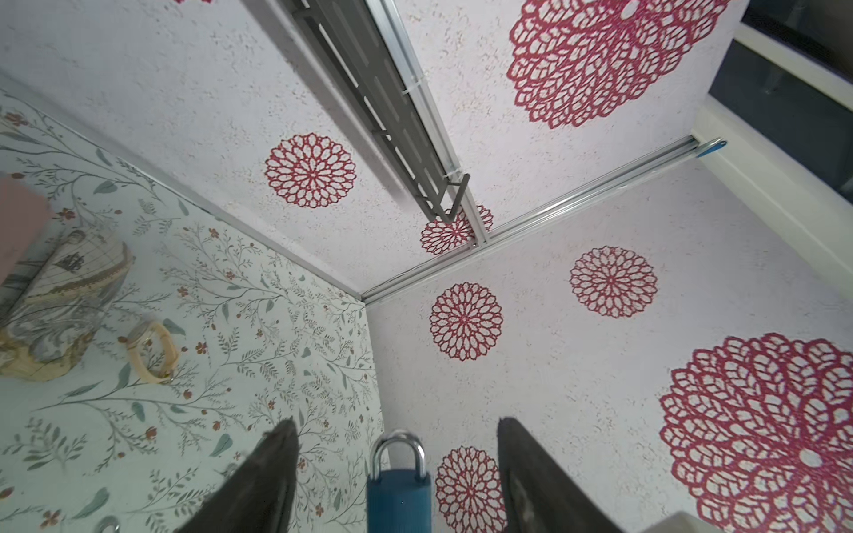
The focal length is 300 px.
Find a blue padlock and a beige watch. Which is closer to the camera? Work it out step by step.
Blue padlock: pixel (398, 489), depth ≈ 11.2 cm
Beige watch: pixel (146, 328), depth ≈ 35.2 cm
Depths: 11.2 < 35.2
Closer: blue padlock
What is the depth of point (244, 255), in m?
0.572
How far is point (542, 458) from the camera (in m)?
0.071
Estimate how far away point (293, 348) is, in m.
0.588
